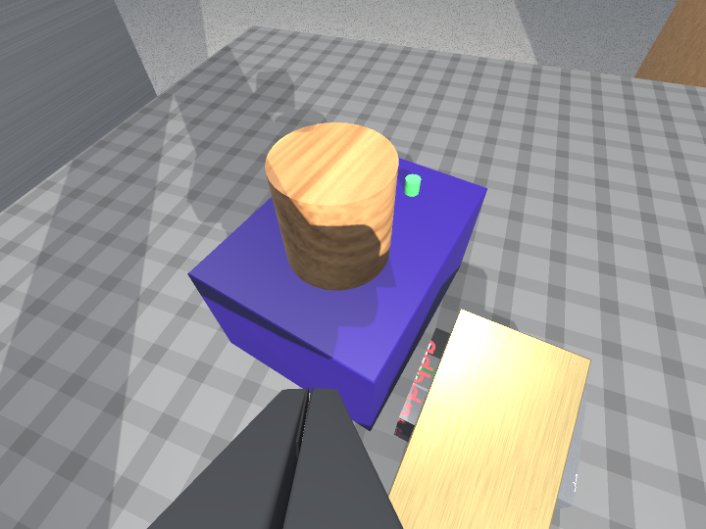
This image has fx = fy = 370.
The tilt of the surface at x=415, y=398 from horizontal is 0 deg.
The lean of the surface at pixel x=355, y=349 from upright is 90 deg.
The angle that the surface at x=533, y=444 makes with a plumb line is 75 deg.
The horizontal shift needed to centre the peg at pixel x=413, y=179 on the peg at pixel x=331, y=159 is 5cm.
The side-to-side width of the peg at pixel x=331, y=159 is 4cm.
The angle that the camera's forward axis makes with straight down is 38 deg.
